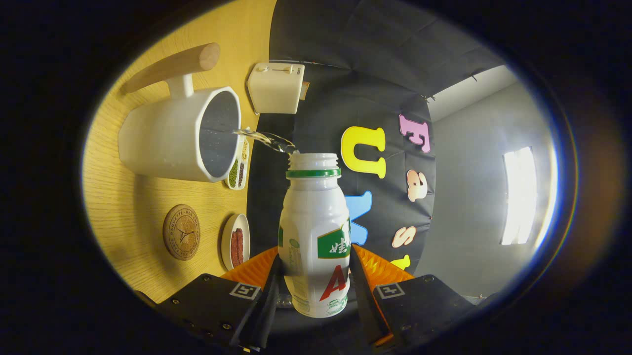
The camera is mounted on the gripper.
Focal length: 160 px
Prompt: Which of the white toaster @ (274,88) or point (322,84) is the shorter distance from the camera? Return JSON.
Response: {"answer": "white toaster @ (274,88)"}

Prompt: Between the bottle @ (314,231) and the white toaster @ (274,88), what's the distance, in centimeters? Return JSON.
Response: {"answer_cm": 45.9}

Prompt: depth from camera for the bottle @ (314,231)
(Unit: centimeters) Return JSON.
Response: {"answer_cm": 9.8}

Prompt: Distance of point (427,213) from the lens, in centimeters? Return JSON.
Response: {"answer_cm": 104.4}

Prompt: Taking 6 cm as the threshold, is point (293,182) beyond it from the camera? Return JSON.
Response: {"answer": true}

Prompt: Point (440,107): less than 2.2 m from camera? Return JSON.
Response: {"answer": true}

